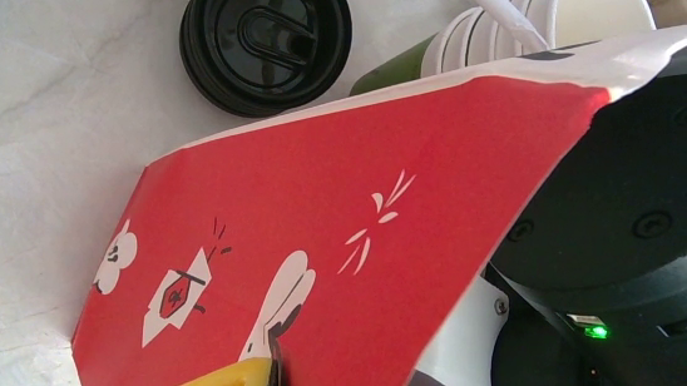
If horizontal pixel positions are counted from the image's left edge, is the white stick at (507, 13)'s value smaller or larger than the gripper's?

larger

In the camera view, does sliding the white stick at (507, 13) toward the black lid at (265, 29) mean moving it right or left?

left

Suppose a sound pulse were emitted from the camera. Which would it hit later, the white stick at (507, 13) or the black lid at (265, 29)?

the black lid

